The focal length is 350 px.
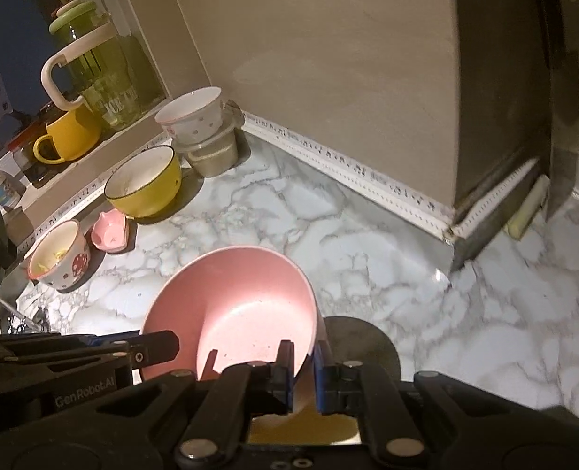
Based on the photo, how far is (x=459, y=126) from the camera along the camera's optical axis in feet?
0.74

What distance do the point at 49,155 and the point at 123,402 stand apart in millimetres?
586

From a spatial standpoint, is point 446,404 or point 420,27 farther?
point 420,27

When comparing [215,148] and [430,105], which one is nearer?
[430,105]

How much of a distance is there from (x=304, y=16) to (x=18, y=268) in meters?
0.60

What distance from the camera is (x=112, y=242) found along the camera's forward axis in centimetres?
50.7

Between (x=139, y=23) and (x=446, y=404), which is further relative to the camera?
(x=139, y=23)

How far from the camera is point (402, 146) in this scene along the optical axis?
0.961 ft

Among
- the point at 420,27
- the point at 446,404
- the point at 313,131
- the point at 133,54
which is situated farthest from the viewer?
the point at 133,54

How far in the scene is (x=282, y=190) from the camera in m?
0.49

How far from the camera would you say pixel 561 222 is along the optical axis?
0.32 metres

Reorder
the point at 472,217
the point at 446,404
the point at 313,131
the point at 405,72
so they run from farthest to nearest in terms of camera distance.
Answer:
the point at 313,131 > the point at 472,217 > the point at 405,72 > the point at 446,404

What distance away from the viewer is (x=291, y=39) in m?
0.32

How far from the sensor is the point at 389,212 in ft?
1.14

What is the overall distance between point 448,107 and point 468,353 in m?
0.20

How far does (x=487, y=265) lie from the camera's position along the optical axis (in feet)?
1.04

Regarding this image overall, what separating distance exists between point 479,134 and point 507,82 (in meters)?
0.06

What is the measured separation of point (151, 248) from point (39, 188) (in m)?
0.27

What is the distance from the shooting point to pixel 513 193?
318mm

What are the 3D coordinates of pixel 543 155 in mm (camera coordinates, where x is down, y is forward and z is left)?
(-105, 339, -308)

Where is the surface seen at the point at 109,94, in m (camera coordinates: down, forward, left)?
(-0.240, 0.496, 0.300)

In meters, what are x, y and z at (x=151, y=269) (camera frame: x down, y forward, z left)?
(0.044, 0.446, 0.187)

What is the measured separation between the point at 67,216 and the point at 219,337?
0.48 metres
